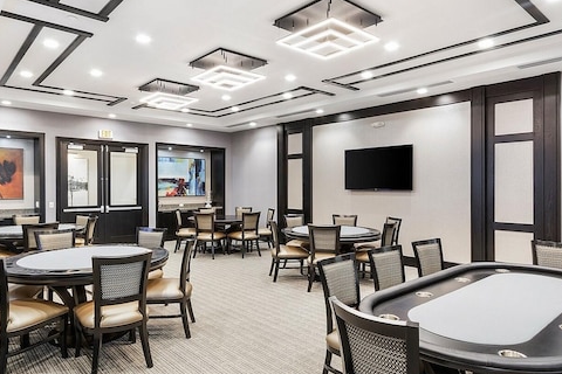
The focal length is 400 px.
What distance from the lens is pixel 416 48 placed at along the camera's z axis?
5.31 m

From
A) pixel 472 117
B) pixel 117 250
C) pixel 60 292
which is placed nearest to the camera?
pixel 60 292

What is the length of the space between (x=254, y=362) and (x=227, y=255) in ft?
17.8

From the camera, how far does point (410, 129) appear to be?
25.4 ft

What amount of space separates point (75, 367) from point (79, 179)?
679 cm

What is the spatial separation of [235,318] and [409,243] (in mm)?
4432

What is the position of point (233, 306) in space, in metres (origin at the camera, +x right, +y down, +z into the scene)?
(-0.59, 1.48, 4.84)

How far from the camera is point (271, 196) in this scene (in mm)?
10708

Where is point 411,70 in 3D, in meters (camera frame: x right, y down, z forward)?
(1.99, -1.78, 6.28)

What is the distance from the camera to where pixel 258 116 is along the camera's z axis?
31.9ft

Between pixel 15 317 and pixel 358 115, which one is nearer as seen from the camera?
pixel 15 317

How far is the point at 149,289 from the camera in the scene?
367 cm

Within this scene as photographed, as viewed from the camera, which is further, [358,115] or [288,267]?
[358,115]

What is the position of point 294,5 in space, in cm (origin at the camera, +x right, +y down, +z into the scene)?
(13, -179, 402)

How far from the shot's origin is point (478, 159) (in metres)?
6.72

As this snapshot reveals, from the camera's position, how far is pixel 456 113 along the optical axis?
279 inches

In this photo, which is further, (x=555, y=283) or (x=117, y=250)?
(x=117, y=250)

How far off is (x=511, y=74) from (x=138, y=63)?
5406mm

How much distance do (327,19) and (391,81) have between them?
10.9 feet

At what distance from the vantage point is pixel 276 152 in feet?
34.4

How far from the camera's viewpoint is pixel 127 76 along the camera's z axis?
6.39m

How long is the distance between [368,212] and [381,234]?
2165 millimetres

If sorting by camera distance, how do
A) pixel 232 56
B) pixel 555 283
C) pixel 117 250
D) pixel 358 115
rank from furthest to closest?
pixel 358 115 → pixel 232 56 → pixel 117 250 → pixel 555 283
